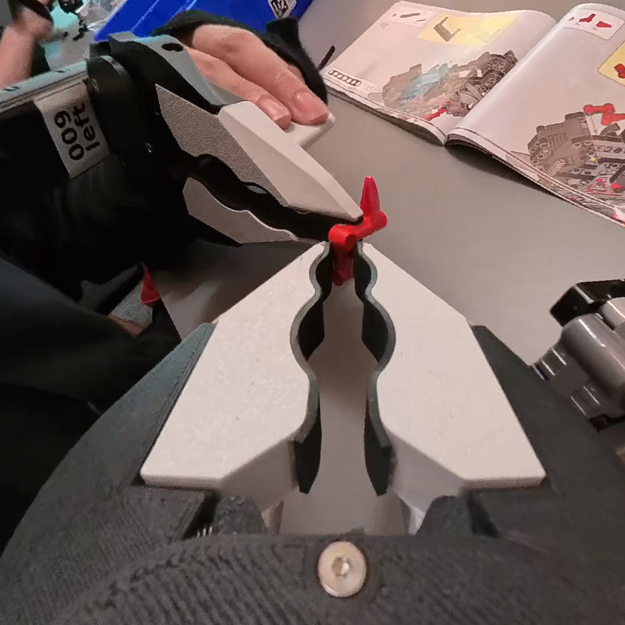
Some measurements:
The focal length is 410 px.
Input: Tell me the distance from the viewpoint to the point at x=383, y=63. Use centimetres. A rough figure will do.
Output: That's 37 centimetres.
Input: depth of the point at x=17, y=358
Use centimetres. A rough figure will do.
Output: I'd say 23 centimetres.
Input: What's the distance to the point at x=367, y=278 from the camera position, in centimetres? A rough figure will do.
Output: Roughly 12 centimetres from the viewpoint.
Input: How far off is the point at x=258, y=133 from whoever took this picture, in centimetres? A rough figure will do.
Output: Estimated at 15 centimetres.
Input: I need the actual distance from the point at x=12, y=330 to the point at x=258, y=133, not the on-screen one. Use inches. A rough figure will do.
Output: About 7 inches, straight-line.
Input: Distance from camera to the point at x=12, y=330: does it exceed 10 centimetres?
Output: Yes.
